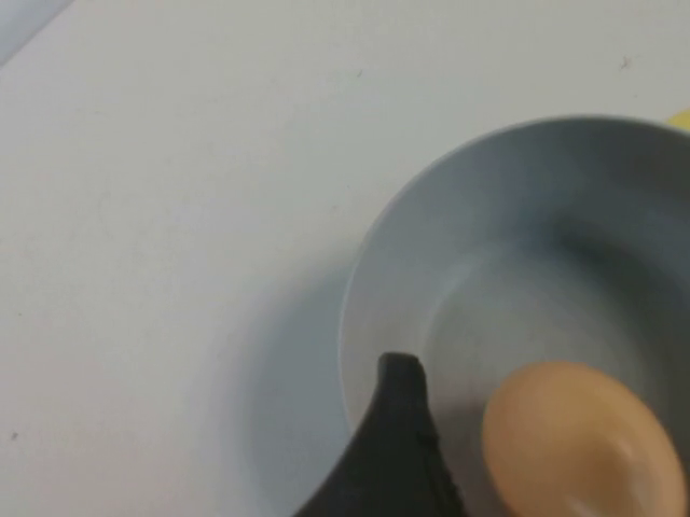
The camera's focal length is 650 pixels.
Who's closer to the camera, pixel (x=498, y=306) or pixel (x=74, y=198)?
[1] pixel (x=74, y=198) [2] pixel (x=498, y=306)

[2] pixel (x=498, y=306)

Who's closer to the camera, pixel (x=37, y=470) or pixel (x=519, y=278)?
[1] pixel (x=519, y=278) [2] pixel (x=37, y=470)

[1] pixel (x=519, y=278)

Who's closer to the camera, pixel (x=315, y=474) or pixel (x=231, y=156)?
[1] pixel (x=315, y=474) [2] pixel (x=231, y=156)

[1] pixel (x=315, y=474)

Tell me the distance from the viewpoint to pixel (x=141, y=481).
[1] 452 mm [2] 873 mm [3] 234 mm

[3] 234 mm

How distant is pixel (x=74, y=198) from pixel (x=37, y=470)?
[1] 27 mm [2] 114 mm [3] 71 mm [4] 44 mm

[2] 114 mm

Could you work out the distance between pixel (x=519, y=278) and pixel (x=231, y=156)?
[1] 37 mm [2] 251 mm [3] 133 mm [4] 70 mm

[3] 133 mm

